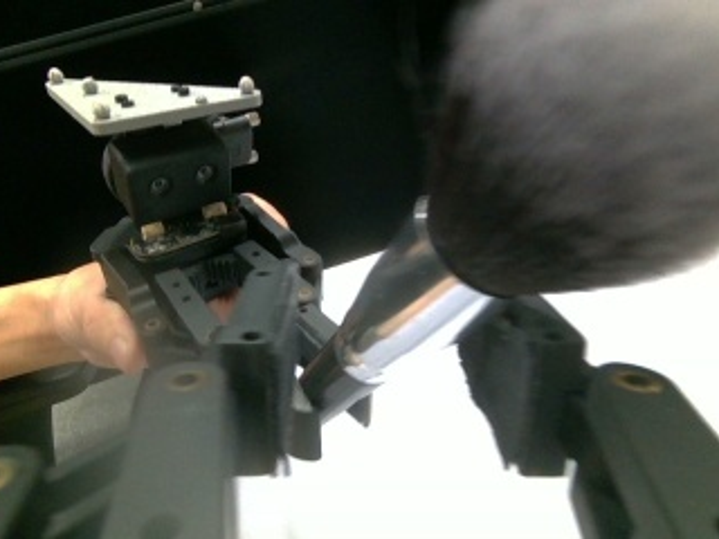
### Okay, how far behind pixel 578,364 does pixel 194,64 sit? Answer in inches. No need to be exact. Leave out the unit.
34

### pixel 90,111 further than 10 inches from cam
No

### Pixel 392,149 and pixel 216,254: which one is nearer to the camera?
pixel 216,254

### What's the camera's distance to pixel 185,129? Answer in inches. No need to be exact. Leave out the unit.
8

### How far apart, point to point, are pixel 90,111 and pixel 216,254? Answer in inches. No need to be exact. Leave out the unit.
3

